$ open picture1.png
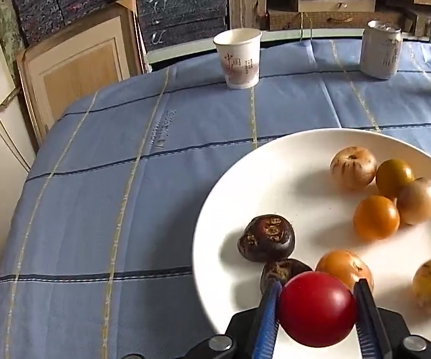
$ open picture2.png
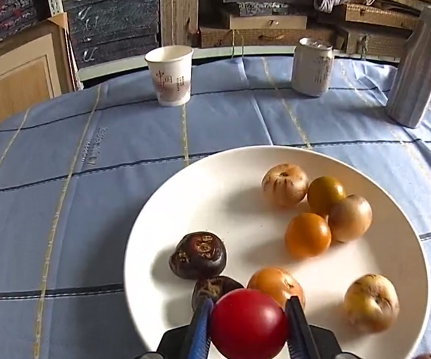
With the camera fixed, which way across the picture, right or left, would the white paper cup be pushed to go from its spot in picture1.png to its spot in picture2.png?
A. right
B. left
B
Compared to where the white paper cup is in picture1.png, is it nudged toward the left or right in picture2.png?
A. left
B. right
A
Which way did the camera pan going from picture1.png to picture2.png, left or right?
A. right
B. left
A
